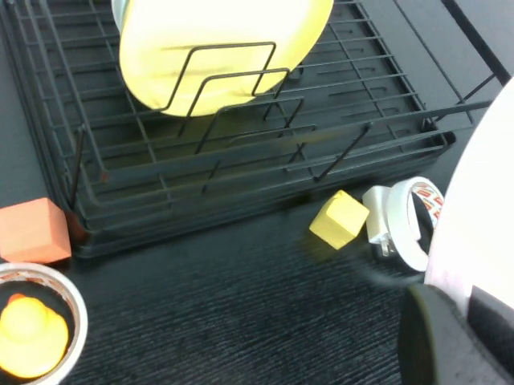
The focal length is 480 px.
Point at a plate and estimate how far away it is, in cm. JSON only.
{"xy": [161, 30], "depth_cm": 39.8}
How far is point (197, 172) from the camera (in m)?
0.455
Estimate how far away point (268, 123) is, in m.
0.521
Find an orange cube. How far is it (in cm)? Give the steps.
Pixel: (34, 236)
Endpoints: (27, 202), (37, 262)
Apparent size = √((37 − 27)² + (262 − 202)²) = 61 px
Actual size ≈ 4.5 cm
Distance from the camera = focal length × actual size / apparent size = 480 × 4.5 / 61 = 35.4 cm
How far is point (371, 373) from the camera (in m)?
0.428
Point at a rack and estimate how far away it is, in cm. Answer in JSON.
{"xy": [175, 184], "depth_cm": 43.8}
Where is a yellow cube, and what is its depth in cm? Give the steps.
Pixel: (340, 220)
Endpoints: (325, 240), (355, 200)
Apparent size = √((355 − 325)² + (240 − 200)²) = 50 px
Actual size ≈ 5.0 cm
Distance from the camera = focal length × actual size / apparent size = 480 × 5.0 / 50 = 48.0 cm
